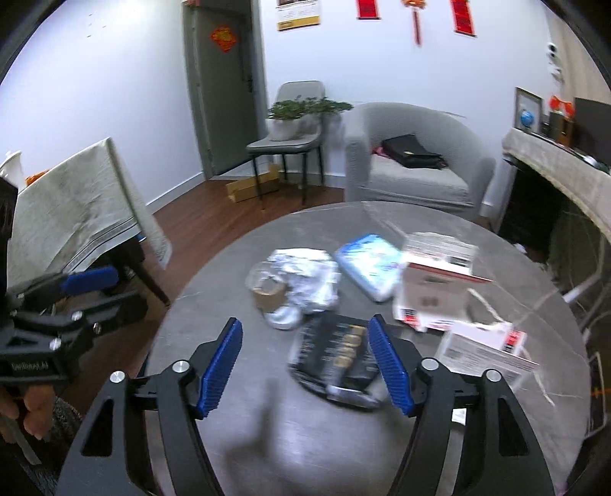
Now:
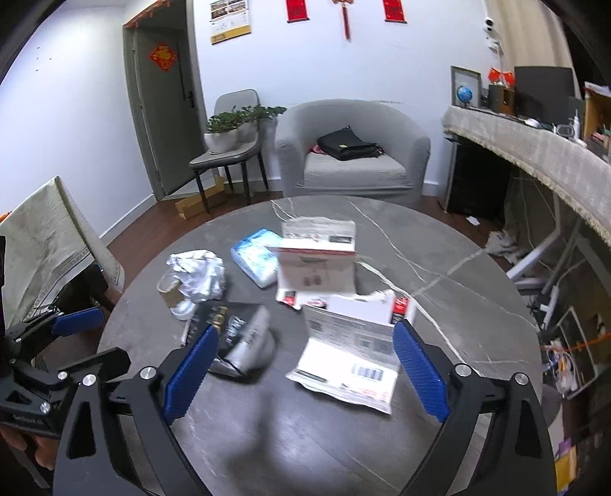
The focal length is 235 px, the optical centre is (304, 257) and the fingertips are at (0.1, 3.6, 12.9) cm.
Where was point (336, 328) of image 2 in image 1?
[477, 359]
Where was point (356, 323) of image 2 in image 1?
[499, 355]
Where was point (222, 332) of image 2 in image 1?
[359, 358]
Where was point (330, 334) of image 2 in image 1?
[464, 363]
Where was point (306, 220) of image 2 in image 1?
[432, 236]
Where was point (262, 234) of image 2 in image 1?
[373, 240]
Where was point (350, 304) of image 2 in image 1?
[472, 331]
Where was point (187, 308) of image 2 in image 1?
[285, 315]
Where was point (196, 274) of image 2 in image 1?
[313, 279]
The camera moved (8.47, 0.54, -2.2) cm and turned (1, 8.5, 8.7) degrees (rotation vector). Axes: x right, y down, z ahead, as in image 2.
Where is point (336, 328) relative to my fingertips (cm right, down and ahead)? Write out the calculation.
In image 1: (477, 359)
Lens distortion: too large to triangulate
Depth ≈ 15.5 cm
Right of the camera ≈ 2.2 cm
Down from the camera ≈ 4.9 cm
From the fingertips = (right, down, depth) − fingertips = (2.2, 4.9, 15.5) − (0.1, 3.6, 12.9) = (2.1, 1.3, 2.6) cm
Between the fingers? no
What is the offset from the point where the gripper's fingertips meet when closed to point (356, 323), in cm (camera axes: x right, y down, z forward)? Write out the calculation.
In image 1: (499, 355)
Lens distortion: too large to triangulate
Depth ≈ 14.1 cm
Right of the camera ≈ 3.3 cm
Down from the camera ≈ 4.1 cm
From the fingertips = (right, down, depth) − fingertips = (3.3, 4.1, 14.1) − (0.1, 3.6, 12.9) = (3.2, 0.5, 1.2) cm
Between the fingers? maybe
